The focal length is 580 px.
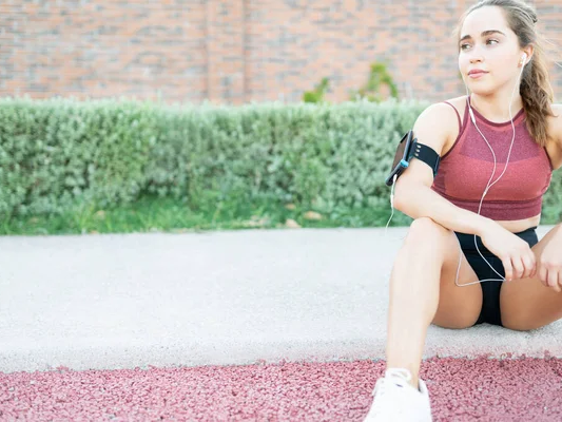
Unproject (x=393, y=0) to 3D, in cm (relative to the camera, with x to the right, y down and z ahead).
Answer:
(169, -314, 863)

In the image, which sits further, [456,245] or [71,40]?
[71,40]

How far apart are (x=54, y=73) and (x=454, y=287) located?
25.2 feet

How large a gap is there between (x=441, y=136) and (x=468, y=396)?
1.01 meters

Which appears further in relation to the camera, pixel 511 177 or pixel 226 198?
pixel 226 198

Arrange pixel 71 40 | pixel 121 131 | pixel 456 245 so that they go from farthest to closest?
pixel 71 40 > pixel 121 131 > pixel 456 245

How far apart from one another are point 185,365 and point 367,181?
3.34 metres

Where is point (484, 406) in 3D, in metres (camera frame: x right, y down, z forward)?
(0.73, 0.70, 2.07)

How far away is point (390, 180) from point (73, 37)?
24.1 ft

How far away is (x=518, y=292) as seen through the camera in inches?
91.4

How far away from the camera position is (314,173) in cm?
541

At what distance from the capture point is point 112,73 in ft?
27.9

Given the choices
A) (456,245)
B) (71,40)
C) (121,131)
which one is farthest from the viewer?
(71,40)

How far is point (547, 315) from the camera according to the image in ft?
7.87

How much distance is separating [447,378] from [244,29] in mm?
7128

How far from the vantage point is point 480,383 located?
2266 mm

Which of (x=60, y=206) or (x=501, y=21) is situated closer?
(x=501, y=21)

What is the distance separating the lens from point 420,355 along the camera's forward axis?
190 cm

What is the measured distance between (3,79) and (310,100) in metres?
4.60

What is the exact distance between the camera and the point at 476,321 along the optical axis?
2560 mm

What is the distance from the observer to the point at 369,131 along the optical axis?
5412 millimetres

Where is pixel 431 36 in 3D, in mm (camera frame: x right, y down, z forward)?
(2280, -2639, 8723)

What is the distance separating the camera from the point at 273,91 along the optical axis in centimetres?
867
